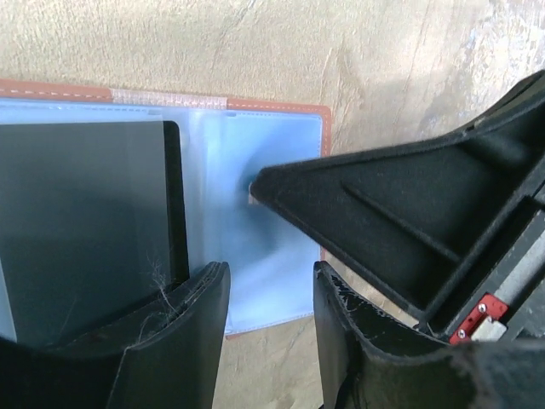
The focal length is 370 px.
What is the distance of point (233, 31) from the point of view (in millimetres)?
140

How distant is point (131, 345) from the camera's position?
0.07 metres

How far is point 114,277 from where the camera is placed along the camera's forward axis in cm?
12.5

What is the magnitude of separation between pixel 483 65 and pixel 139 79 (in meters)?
0.26

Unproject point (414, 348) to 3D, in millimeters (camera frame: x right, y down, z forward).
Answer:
(26, 26, 65)

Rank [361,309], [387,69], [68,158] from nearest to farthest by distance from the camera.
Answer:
1. [361,309]
2. [68,158]
3. [387,69]

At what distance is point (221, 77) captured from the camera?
141 mm

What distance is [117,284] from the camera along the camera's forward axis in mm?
126

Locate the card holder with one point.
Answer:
(288,158)

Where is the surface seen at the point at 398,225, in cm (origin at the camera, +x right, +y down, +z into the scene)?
(4.5, 0.7, 12.8)

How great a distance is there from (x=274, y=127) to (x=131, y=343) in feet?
0.37

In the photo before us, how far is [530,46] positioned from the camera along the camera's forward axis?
32.0 cm

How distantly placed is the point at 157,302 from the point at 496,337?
0.10m

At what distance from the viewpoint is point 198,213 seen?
14.4cm

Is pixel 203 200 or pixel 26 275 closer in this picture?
pixel 26 275

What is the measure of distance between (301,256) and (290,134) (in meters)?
0.06

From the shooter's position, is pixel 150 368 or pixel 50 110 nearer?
pixel 150 368

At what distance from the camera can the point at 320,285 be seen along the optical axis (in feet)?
0.40
